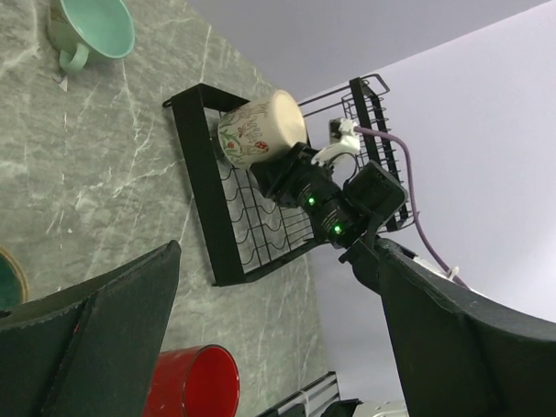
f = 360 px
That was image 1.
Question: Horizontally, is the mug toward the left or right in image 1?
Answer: left

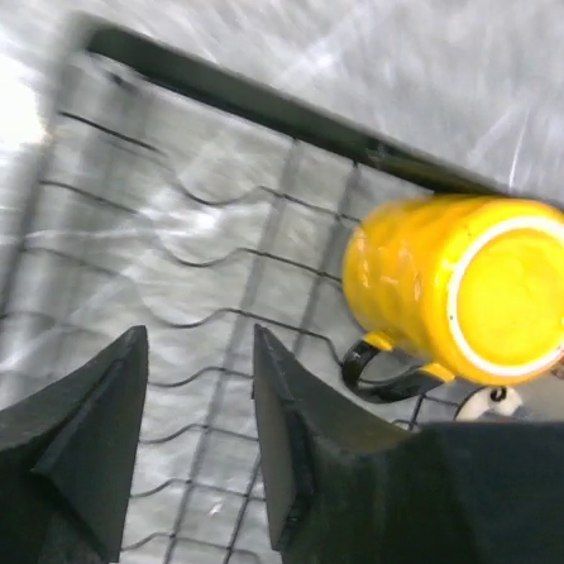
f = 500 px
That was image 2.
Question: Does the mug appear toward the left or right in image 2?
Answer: right

